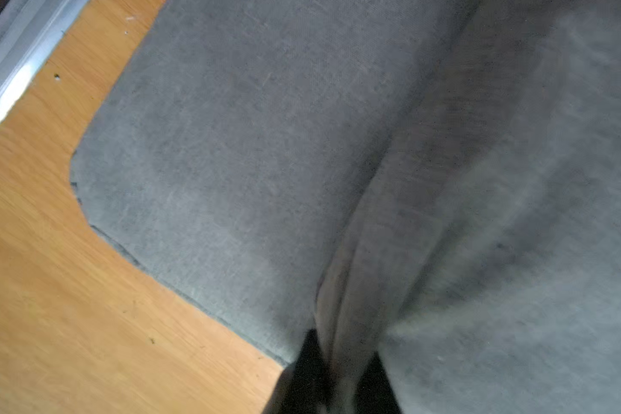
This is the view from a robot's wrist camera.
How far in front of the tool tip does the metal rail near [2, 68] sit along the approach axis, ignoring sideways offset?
10.7 centimeters ahead.
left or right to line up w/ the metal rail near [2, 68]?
Left, as far as I can tell.
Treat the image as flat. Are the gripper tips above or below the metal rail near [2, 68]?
The gripper tips appear below the metal rail near [2, 68] in the image.
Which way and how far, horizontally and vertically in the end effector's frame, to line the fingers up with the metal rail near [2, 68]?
You'd move 18.1 centimeters to the left and 6.6 centimeters up.
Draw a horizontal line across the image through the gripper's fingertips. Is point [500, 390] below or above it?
Point [500, 390] appears below the gripper's fingertips in the image.
